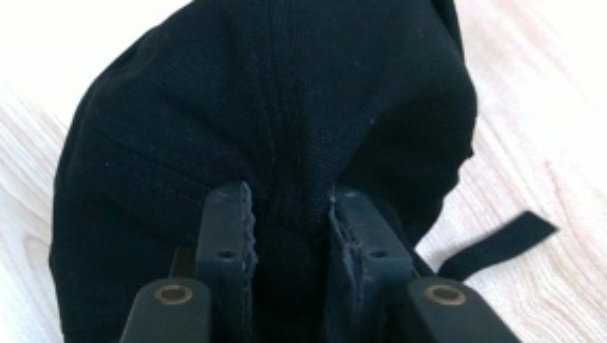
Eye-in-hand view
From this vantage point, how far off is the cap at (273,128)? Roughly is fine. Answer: 11 centimetres.
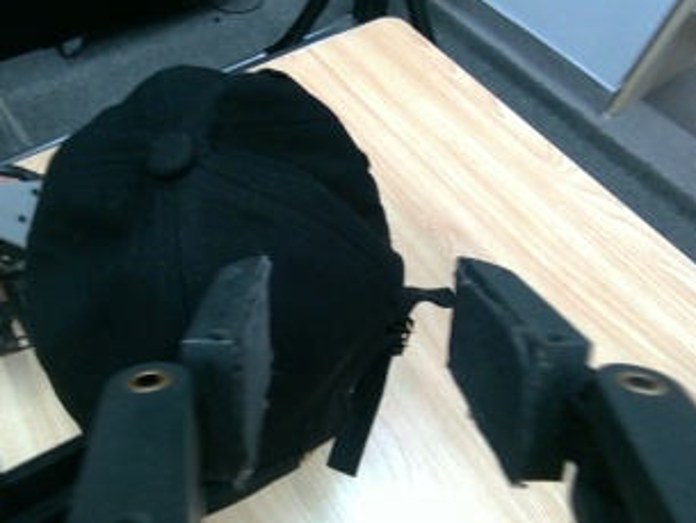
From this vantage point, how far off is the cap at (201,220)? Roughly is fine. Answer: 16 centimetres.
